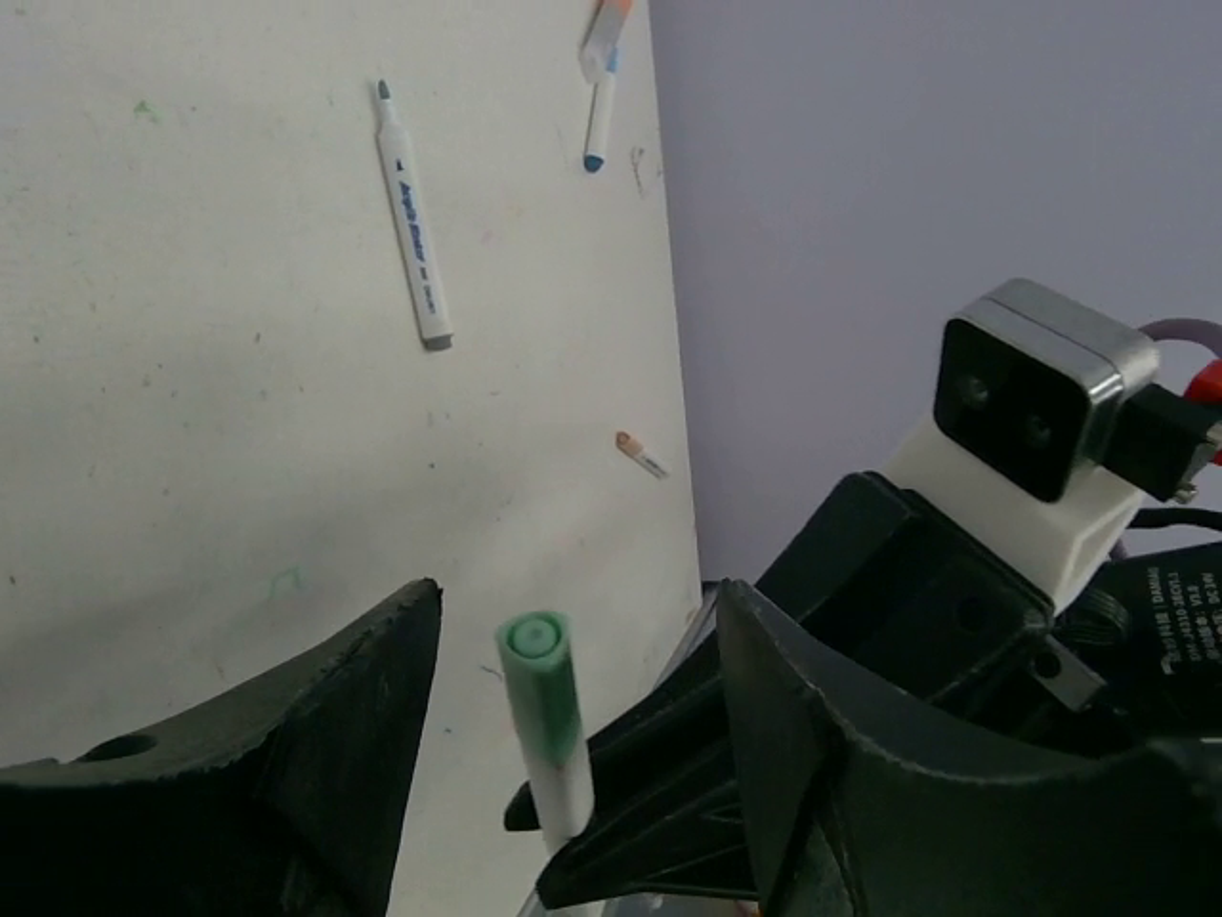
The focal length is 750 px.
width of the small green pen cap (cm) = 1
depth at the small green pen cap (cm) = 12
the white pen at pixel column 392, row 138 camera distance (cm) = 31
